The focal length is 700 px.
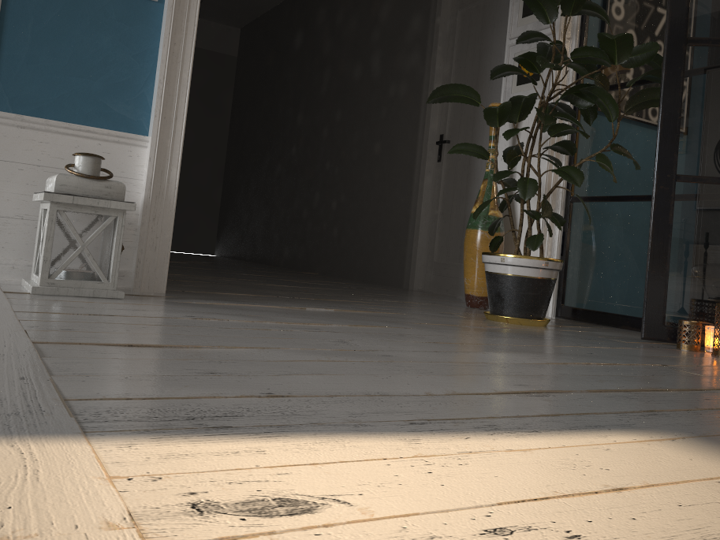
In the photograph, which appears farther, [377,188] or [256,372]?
[377,188]

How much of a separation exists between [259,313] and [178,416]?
4.66 feet

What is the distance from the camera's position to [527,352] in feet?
6.57

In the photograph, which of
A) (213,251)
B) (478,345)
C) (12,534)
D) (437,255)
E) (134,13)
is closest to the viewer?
(12,534)

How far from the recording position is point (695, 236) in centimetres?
273

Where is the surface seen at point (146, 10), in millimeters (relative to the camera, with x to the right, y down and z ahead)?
(-828, -1003, 2630)

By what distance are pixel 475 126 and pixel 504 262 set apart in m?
2.08

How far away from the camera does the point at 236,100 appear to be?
8.84 m

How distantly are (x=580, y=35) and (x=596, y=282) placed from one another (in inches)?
53.4

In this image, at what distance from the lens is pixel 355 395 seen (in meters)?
1.19

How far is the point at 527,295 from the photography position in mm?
2991

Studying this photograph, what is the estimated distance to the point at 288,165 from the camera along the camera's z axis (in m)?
7.24

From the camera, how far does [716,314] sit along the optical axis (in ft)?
8.24

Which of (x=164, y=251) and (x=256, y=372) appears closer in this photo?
(x=256, y=372)

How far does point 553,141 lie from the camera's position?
3.71 m

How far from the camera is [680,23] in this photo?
107 inches

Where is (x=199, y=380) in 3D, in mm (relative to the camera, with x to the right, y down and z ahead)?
(-264, 180, 1167)

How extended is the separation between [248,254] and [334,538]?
7523 mm

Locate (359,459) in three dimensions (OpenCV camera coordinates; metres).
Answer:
(0.00, 0.22, 0.83)

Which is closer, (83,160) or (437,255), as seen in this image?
(83,160)

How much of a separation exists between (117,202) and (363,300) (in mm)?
1475

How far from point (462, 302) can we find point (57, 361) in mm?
3265

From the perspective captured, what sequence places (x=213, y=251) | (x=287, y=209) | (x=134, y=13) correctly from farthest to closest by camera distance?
1. (x=213, y=251)
2. (x=287, y=209)
3. (x=134, y=13)
